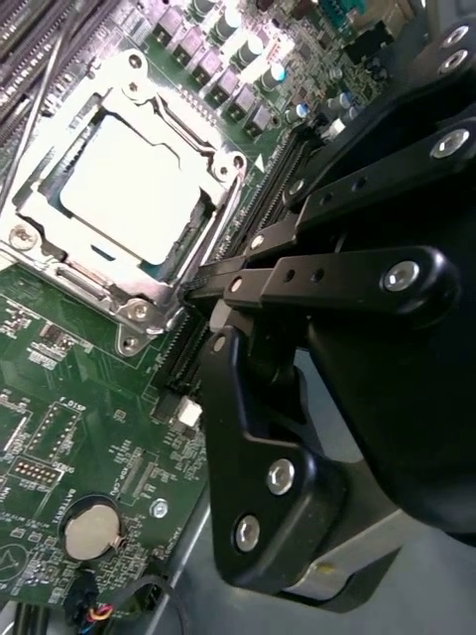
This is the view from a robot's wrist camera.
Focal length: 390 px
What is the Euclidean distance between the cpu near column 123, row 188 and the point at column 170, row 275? 0.04 m
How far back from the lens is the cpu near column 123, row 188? 0.14 m
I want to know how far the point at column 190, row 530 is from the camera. 0.17 m
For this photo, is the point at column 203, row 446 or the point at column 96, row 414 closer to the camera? The point at column 96, row 414
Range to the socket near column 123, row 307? 0.15 m
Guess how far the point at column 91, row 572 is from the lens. 0.15 m
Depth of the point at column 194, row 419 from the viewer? 0.15 m
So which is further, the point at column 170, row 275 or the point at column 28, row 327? The point at column 170, row 275
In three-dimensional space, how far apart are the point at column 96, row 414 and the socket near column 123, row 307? 0.04 m
